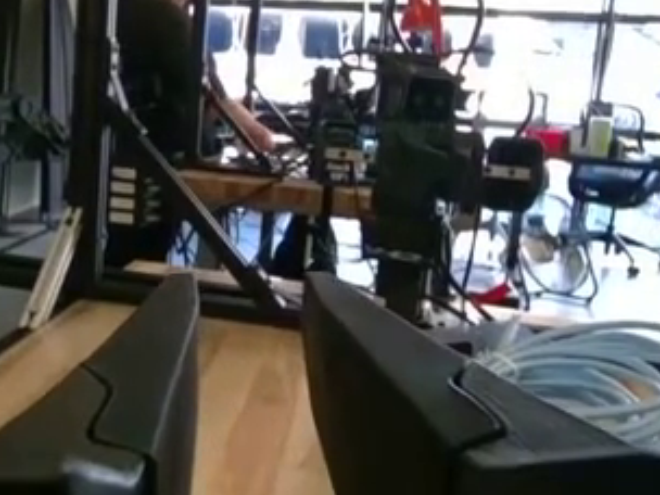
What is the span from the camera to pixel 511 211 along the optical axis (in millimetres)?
637

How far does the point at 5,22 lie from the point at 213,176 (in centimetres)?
265.3

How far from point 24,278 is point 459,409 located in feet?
2.74

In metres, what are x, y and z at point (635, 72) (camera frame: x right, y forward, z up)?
(1.807, 4.600, 1.070)

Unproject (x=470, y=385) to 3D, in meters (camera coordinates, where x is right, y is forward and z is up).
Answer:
(0.014, 0.077, -0.014)

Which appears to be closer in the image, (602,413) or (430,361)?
(430,361)

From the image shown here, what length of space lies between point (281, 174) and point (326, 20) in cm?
279.4

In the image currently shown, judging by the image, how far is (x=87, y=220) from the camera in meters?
0.78

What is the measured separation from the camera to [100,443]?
2.30 inches

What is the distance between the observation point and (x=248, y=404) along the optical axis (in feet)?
1.95

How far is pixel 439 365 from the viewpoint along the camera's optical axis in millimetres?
82

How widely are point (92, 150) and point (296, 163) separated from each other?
132.3 centimetres

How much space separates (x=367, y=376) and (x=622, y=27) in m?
4.98

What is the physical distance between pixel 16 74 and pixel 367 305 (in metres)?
4.28

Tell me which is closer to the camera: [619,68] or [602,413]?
[602,413]

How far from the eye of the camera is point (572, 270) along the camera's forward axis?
415.9cm

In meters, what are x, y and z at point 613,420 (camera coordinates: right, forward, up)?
(0.173, 0.493, -0.107)

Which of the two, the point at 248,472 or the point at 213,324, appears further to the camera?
the point at 213,324

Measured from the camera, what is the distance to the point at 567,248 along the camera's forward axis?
14.535ft

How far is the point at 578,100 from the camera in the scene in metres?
4.64

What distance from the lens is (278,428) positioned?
1.855 ft

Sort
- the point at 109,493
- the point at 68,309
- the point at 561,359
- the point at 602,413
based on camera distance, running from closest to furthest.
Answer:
the point at 109,493, the point at 602,413, the point at 561,359, the point at 68,309

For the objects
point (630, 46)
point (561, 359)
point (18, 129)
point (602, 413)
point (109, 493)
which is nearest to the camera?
point (109, 493)
